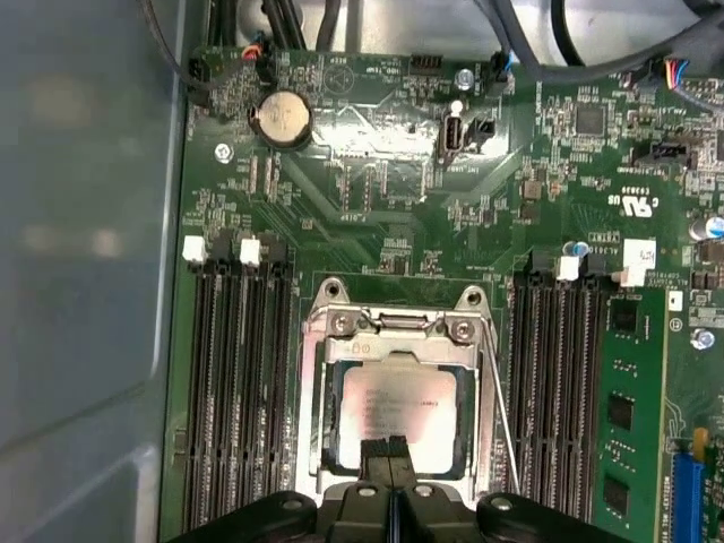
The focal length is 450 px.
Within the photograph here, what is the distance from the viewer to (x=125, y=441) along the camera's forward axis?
150 millimetres

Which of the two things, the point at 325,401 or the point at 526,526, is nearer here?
the point at 526,526

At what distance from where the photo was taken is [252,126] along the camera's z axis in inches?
6.89

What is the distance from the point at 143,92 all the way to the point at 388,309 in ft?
0.375

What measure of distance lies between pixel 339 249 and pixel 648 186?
0.417ft

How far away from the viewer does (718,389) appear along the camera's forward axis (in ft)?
0.580

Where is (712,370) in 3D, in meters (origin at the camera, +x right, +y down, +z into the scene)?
(0.141, 0.038, 0.177)

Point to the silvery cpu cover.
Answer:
[398,352]

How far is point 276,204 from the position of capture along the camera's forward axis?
0.178 metres

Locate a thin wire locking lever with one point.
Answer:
[501, 404]

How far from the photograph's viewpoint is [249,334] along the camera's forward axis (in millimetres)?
174

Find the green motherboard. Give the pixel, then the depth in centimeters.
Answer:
(373, 192), 17.9 centimeters

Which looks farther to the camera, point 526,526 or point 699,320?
point 699,320

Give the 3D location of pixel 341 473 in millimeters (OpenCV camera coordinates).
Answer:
(-7, 72, 163)

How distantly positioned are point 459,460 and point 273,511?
9.5cm

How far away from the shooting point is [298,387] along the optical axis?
174mm

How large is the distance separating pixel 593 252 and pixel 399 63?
105 mm

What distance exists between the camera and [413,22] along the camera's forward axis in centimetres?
19.5

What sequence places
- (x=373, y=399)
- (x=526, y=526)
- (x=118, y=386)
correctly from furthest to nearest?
(x=373, y=399), (x=118, y=386), (x=526, y=526)

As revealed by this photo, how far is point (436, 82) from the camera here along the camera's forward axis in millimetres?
180
